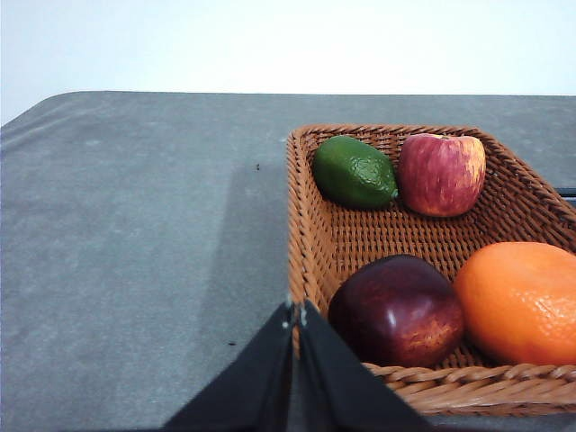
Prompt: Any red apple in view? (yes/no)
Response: yes

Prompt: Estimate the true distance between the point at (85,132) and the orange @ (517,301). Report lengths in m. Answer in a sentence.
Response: The point at (85,132) and the orange @ (517,301) are 0.537 metres apart.

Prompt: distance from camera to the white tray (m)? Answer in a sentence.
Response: I'd need a view that shows the white tray, and this one doesn't.

